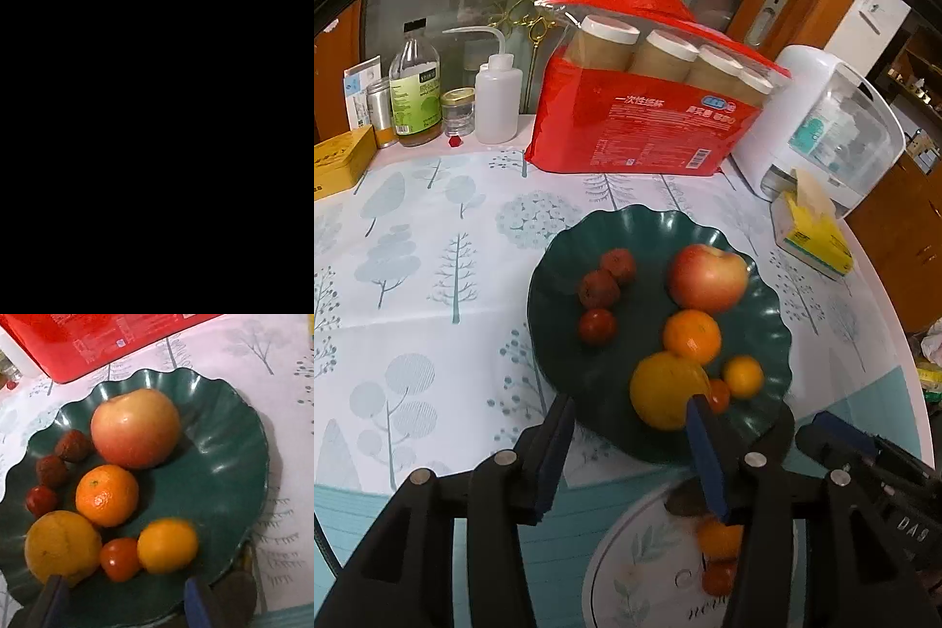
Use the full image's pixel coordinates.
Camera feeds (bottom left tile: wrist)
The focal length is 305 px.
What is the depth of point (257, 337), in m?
0.280
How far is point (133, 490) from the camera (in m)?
0.210
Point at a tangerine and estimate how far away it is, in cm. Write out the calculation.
Position in the image: (107, 495)
Opposite edges: (83, 476), (132, 514)
Size in the image = sqrt((132 - 83)**2 + (514 - 476)**2) = 62 px
Physical size ~ 4.4 cm
Distance = focal length * physical size / size in the image = 305 * 4.4 / 62 = 21.6 cm
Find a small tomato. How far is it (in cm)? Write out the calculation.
Position in the image: (121, 559)
Opposite edges: (115, 538), (124, 581)
Size in the image = sqrt((124 - 115)**2 + (581 - 538)**2) = 44 px
Physical size ~ 2.8 cm
Distance = focal length * physical size / size in the image = 305 * 2.8 / 44 = 19.4 cm
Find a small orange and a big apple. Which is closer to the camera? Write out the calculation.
Small orange: at (167, 546), depth ~ 15.9 cm
Big apple: at (136, 429), depth ~ 20.1 cm
Compare the depths: 15.9 < 20.1
Closer: small orange
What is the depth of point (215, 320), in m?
0.333
